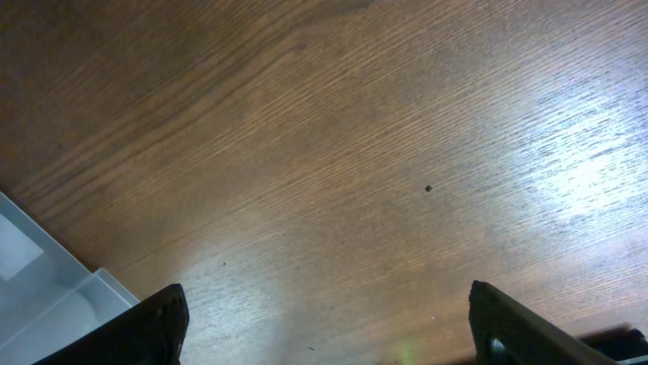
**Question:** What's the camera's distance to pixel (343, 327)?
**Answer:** About 297 millimetres.

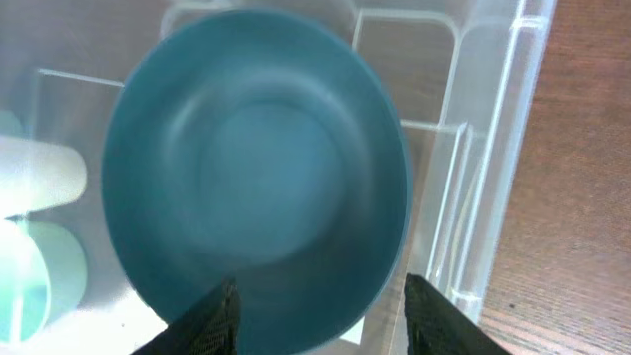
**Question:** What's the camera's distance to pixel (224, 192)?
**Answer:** About 251 millimetres.

